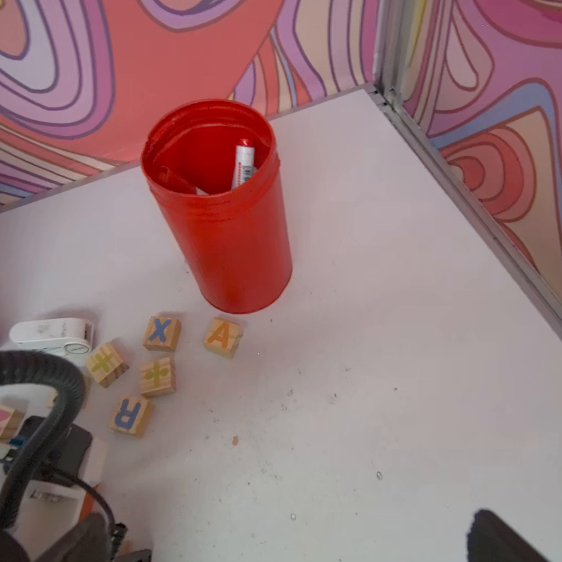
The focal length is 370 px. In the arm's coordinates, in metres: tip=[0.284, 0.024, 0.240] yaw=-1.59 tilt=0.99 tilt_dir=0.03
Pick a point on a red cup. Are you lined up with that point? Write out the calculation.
Red cup: at (227, 226)
Going straight down, the gripper lands at: (315, 546)
Error right in the picture: about -0.063 m
Error up in the picture: about 0.202 m
Picture right, in the arm's axes = (cos(yaw), sin(yaw)) = (cos(-1.59), sin(-1.59)) = (-0.019, -1.000)
Picture up, in the arm's axes = (-sin(yaw), cos(yaw)) = (1.000, -0.019)
Move = error right * picture right + error up * picture up = -0.063 * (-0.019, -1.000) + 0.202 * (1.000, -0.019) = (0.203, 0.059) m
Goal = tip + move = (0.284, 0.024) + (0.203, 0.059) = (0.487, 0.083) m
Distance to move = sqrt(0.203^2 + 0.059^2) = 0.211 m
Lined up (within 0.02 m)? 0.211 >= 0.02, so no
